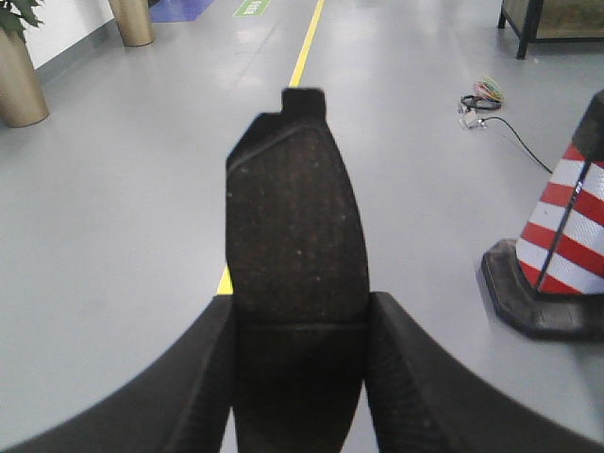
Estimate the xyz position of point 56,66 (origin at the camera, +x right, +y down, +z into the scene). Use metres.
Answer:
(-1.716, -1.016, 3.275)

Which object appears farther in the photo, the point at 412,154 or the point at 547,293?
the point at 412,154

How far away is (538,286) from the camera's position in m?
1.331

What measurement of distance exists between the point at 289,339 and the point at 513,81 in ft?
9.767

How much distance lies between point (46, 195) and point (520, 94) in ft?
8.016

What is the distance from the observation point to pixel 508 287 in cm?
141.2

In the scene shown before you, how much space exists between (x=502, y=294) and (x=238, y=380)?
4.685 feet

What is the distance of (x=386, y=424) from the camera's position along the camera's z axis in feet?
0.326

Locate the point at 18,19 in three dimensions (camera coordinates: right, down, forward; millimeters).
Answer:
(-1466, -997, 2420)

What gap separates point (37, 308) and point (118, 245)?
342mm

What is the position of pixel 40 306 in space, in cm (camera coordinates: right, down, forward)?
(-86.5, 31.2, 155.2)

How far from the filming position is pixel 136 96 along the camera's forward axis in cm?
290.9

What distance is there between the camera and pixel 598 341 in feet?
4.283

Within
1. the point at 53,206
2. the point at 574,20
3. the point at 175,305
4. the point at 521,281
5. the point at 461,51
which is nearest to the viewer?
the point at 521,281

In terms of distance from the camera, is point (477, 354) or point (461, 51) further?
point (461, 51)

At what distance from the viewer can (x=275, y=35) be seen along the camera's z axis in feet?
12.053

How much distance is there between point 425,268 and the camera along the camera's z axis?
5.175 ft

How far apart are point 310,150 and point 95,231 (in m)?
1.911

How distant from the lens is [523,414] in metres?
0.075

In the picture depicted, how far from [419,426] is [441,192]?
75.69 inches

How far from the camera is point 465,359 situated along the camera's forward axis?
1.293m

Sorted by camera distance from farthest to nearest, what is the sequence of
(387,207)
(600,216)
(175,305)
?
(387,207)
(175,305)
(600,216)

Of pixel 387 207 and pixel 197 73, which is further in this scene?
pixel 197 73
